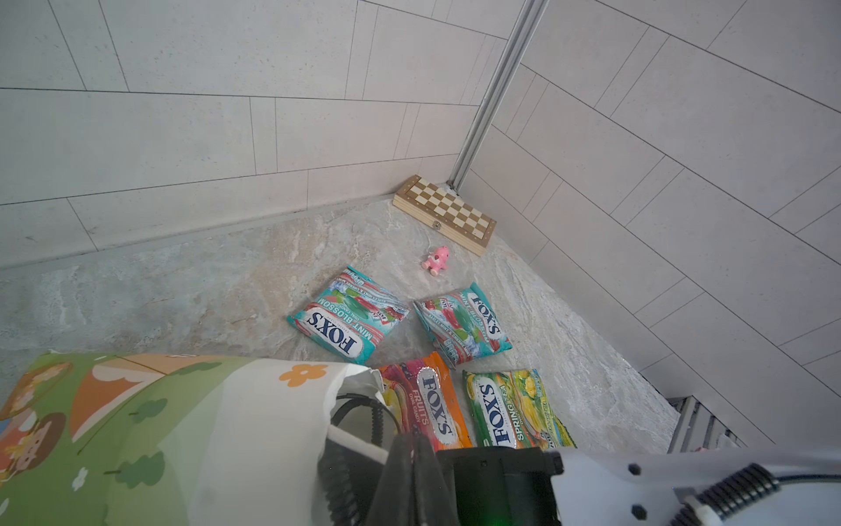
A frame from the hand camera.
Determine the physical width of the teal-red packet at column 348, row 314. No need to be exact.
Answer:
Just about 12 centimetres.
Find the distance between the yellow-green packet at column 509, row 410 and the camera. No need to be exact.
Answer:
The depth is 45 centimetres.
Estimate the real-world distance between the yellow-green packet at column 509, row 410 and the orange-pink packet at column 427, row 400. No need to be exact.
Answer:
Somewhere around 13 centimetres.
